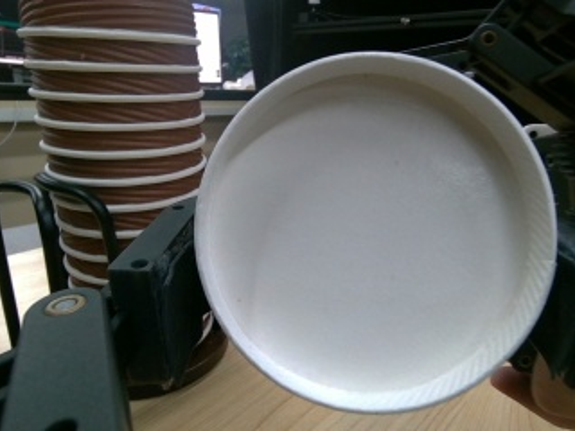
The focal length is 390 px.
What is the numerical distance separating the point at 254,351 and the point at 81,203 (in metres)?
0.16

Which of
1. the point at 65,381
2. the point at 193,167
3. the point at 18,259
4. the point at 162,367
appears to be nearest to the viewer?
the point at 65,381

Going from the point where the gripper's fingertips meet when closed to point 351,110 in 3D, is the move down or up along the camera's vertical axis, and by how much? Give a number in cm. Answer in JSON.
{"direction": "up", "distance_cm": 3.1}

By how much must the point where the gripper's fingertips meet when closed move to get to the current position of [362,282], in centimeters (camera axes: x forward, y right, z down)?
(-2.9, 0.0, 0.7)

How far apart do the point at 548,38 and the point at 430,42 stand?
1.10 meters

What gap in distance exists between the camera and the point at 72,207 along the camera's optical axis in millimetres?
207

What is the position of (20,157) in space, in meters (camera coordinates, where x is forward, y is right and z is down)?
(1.306, -0.860, -0.189)

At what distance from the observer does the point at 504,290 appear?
0.251 feet

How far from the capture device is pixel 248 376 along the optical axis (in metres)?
0.26

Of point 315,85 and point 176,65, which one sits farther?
point 176,65

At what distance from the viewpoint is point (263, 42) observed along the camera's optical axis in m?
1.45

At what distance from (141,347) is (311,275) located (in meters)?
0.04

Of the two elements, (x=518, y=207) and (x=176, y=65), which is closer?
(x=518, y=207)

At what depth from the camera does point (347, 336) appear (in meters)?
0.08

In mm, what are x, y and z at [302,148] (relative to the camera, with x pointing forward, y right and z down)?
(86, 3, -15)

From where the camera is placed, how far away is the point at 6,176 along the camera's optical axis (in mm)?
1292

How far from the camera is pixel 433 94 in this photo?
81 mm

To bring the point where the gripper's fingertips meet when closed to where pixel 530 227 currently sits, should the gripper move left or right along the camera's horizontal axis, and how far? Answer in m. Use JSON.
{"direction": "right", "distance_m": 0.032}

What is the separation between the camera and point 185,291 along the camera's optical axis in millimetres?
84

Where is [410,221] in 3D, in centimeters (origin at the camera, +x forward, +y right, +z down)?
(8.3, 2.7, 0.1)

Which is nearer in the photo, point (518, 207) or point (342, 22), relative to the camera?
point (518, 207)

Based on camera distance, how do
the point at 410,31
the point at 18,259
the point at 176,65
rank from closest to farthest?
the point at 176,65
the point at 18,259
the point at 410,31

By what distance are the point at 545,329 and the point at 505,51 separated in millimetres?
89

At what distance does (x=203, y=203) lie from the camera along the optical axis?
0.08m

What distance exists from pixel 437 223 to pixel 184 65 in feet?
0.55

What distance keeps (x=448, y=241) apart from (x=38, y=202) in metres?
0.18

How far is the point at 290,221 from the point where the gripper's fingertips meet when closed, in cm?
3.2
